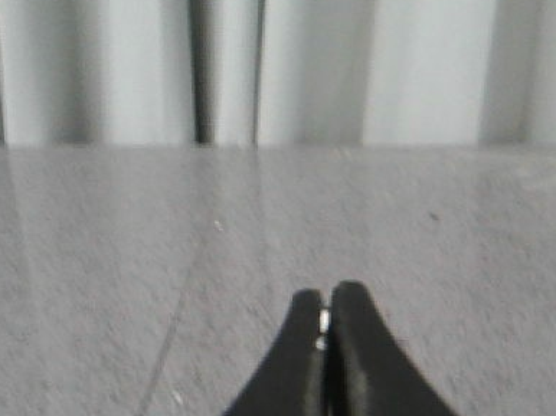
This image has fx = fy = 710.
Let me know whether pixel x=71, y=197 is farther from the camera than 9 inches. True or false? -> true
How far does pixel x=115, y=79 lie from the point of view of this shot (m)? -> 0.708 metres
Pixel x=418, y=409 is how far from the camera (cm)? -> 7.9 centimetres
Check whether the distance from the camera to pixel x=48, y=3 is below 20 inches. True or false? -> false
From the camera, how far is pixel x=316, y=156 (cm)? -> 67.2 centimetres
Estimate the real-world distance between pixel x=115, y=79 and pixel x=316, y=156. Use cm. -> 21.4 centimetres
